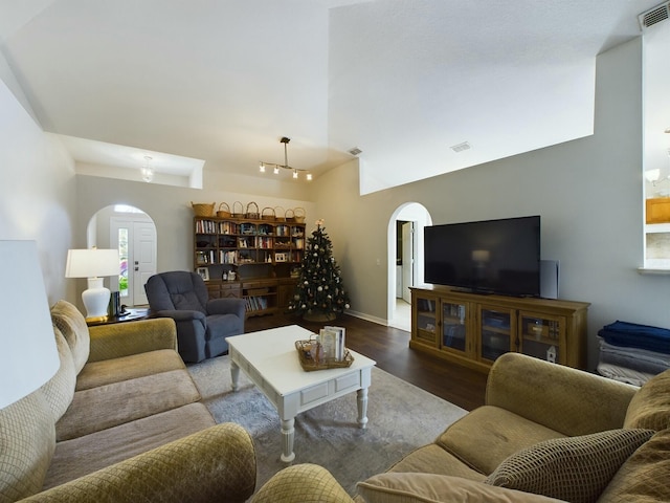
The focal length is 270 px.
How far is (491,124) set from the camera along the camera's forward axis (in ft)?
11.6

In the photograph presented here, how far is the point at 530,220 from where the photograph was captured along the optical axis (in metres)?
2.62

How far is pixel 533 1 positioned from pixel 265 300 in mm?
5275

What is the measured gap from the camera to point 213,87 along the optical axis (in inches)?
113

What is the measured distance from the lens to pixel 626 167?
227 cm

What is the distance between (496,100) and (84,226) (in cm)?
605

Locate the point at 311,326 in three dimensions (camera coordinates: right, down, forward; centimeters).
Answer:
(-39, 125, 449)

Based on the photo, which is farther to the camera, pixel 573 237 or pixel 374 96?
pixel 374 96

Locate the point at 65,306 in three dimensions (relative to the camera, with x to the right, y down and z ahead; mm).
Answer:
(-1858, 379, 1855)

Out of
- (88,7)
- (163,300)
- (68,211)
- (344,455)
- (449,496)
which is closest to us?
(449,496)

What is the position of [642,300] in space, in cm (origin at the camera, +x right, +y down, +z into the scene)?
(253, 40, 221)

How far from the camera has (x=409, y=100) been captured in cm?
318

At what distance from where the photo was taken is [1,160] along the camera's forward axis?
6.78ft

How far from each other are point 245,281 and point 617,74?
5.46m

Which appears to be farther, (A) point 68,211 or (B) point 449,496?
(A) point 68,211

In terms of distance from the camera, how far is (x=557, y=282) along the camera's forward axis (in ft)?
8.68

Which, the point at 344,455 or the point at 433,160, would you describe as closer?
the point at 344,455

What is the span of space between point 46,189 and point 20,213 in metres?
0.87

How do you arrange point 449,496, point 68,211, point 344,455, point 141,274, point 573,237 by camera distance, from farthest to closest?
1. point 141,274
2. point 68,211
3. point 573,237
4. point 344,455
5. point 449,496

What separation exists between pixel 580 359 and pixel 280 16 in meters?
3.82

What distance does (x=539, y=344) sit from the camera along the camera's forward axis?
2510 mm

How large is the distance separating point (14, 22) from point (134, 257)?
192 inches

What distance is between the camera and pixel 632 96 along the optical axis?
2.24m
